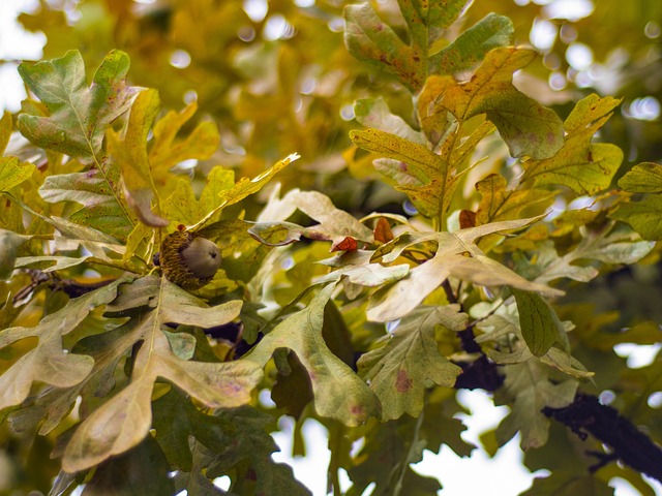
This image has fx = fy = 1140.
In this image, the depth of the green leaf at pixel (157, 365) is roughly 0.49 m.
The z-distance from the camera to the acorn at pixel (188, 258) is 0.55 m.
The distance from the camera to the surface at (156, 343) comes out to 0.51 m.
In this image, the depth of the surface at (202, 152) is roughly 0.67 m.
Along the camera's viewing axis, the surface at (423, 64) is 0.59 m out.
